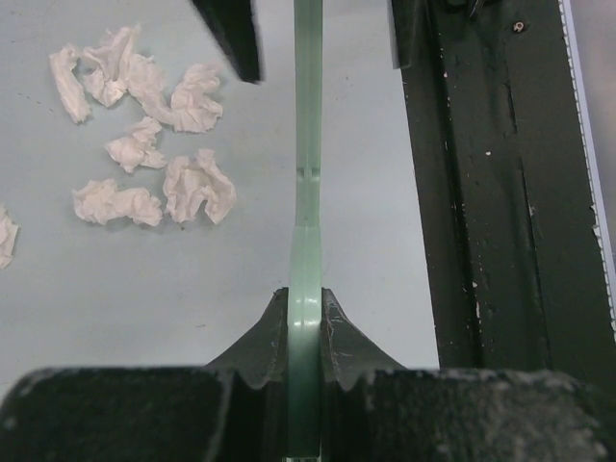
- Compare the table seen at (241, 289) with the tool handle seen at (308, 145): which one is closer to the camera?
- I'd say the tool handle.
- whats closer to the camera point (548, 87) or point (483, 397)
- Point (483, 397) is the nearer one.
- Looking at this photo, what's the depth of the paper scraps seen at (135, 150)? A rough figure will do.
- Close to 408 mm.
